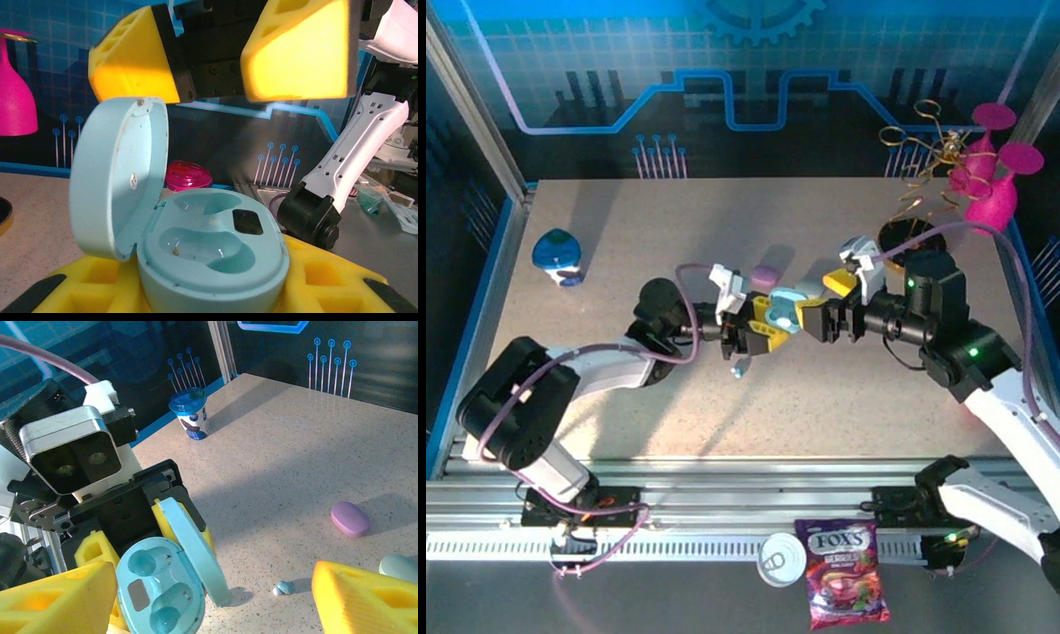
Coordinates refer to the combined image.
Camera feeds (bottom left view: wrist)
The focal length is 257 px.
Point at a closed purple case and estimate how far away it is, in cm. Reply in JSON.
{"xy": [351, 518], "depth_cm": 38.6}
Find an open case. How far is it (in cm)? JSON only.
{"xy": [160, 591], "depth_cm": 12.9}
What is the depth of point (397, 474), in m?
0.443
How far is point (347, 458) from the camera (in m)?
0.497
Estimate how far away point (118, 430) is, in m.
0.156
